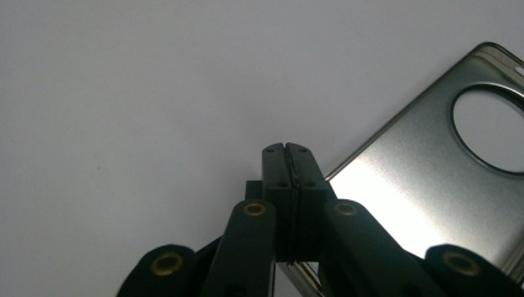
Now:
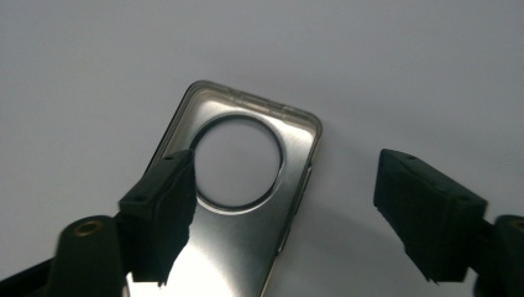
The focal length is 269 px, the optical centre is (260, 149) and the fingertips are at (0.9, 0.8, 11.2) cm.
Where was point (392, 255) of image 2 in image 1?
out of view
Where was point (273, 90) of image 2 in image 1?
out of view
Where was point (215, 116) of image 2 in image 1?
[485, 81]
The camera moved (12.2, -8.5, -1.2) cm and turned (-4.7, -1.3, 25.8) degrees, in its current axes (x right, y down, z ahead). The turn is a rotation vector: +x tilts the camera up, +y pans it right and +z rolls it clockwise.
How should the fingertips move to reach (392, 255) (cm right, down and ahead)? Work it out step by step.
In image 1: out of view, so can't triangulate
Estimated depth: about 12.7 cm
Right of the camera = (x - centre x) * depth / focal length = (392 - 260) * 12.7 / 269 = 6.2 cm
Down from the camera = (y - centre y) * depth / focal length = (255 - 149) * 12.7 / 269 = 5.0 cm
Offset = (right, down, depth) - fingertips = (6.2, 5.0, 12.7) - (0.9, 0.8, 11.2) = (5.3, 4.2, 1.5) cm
Would closing now pinch that exact spot? no
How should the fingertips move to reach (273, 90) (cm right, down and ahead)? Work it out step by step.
In image 1: out of view, so can't triangulate
Estimated depth: about 16.1 cm
Right of the camera = (x - centre x) * depth / focal length = (273 - 260) * 16.1 / 269 = 0.8 cm
Down from the camera = (y - centre y) * depth / focal length = (90 - 149) * 16.1 / 269 = -3.5 cm
Offset = (right, down, depth) - fingertips = (0.8, -3.5, 16.1) - (0.9, 0.8, 11.2) = (-0.1, -4.3, 4.9) cm
Would closing now pinch that exact spot? no
